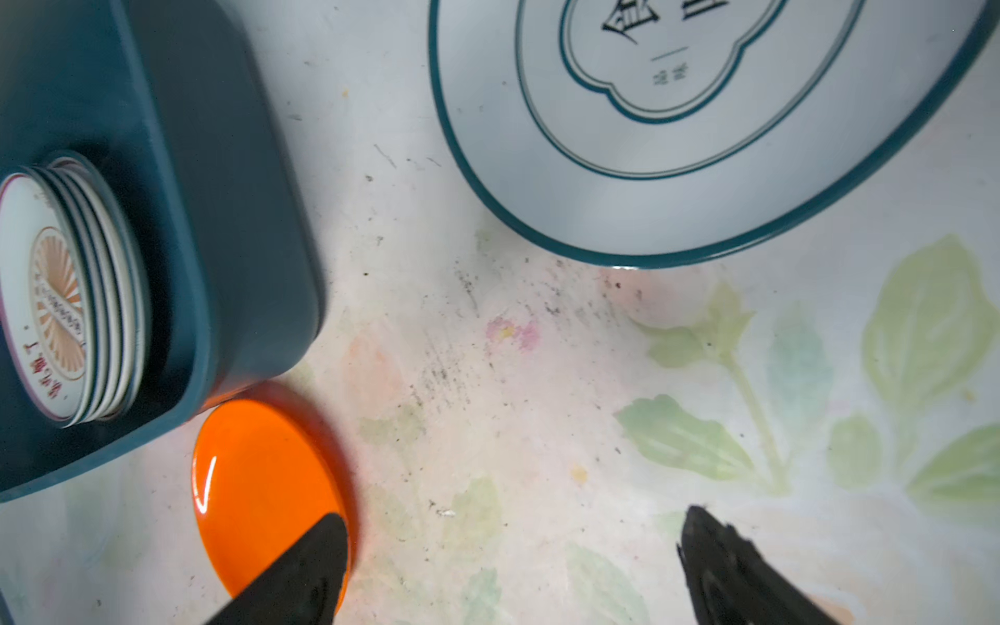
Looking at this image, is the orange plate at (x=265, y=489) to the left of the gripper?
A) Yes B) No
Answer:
A)
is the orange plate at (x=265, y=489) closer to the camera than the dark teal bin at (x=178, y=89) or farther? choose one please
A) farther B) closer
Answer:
A)
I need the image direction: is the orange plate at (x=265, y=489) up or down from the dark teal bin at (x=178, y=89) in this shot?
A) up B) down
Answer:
B)
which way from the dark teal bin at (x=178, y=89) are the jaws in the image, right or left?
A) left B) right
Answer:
B)
